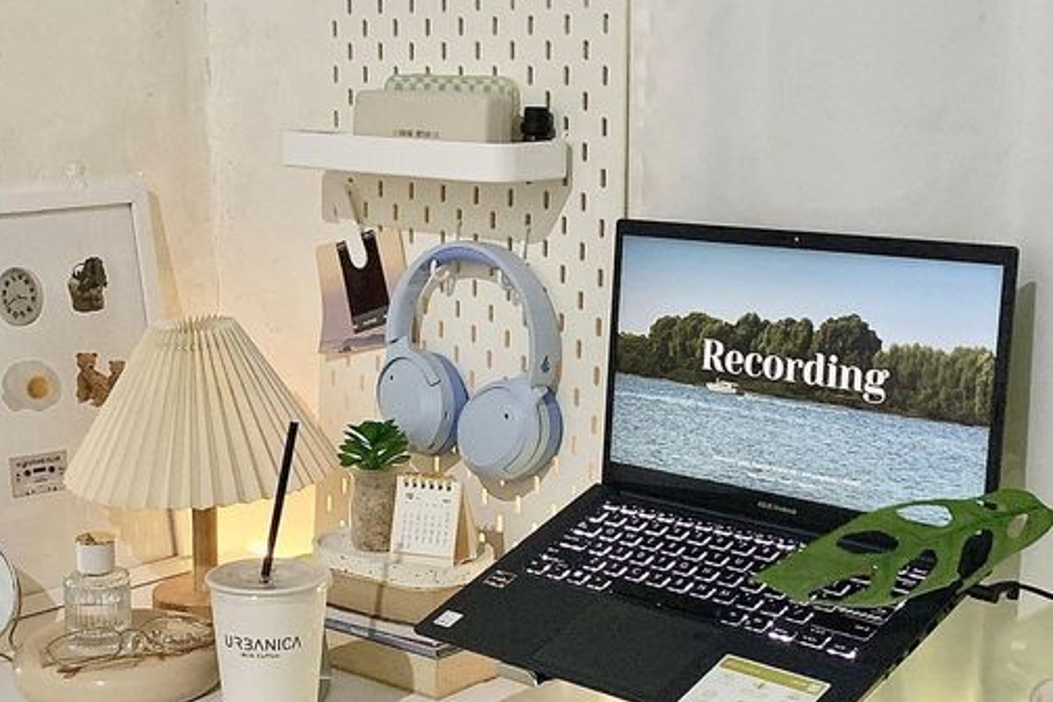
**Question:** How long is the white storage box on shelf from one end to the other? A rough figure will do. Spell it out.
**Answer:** Twenty-three centimetres.

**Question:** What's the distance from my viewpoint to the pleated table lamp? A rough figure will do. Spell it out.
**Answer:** Two hundred six centimetres.

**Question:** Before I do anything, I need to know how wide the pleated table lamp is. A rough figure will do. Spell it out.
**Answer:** Twenty-four centimetres.

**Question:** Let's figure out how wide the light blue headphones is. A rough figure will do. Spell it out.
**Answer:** Sixteen centimetres.

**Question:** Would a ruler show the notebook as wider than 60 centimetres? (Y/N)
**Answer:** N.

